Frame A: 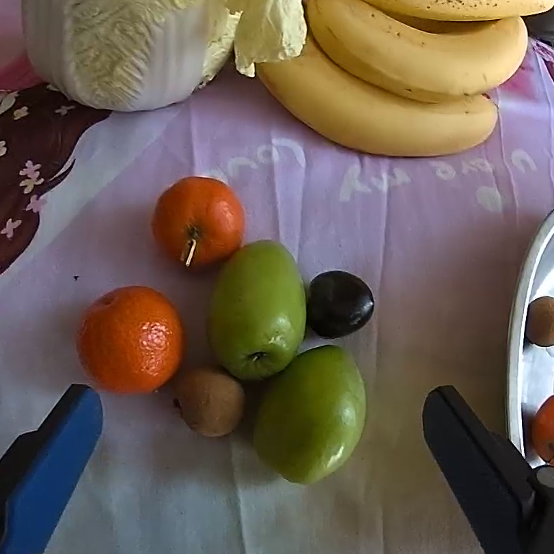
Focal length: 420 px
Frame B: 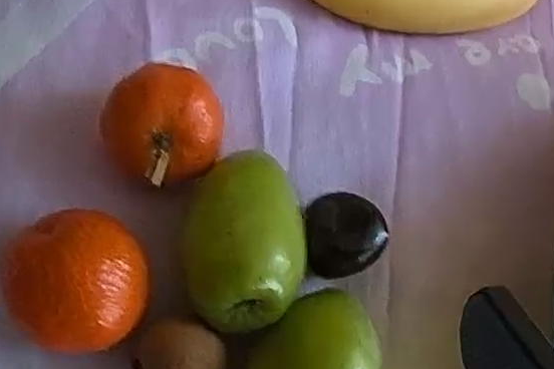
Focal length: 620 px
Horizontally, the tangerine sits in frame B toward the left.
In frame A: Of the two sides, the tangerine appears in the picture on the left.
